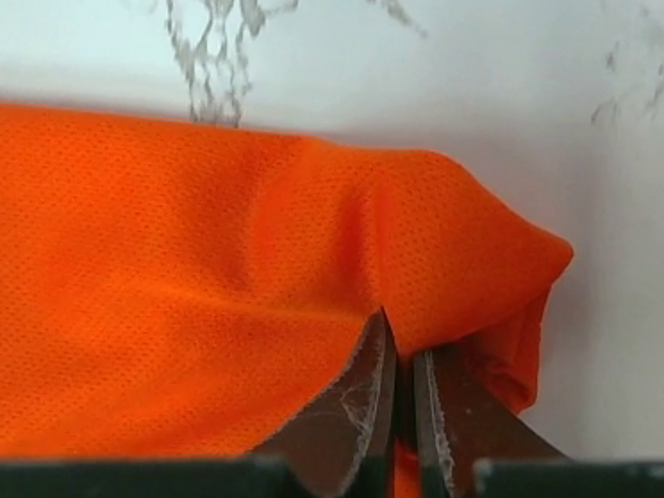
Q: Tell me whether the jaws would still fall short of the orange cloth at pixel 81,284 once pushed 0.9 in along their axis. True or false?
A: false
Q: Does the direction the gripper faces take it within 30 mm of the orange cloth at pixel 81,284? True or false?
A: false
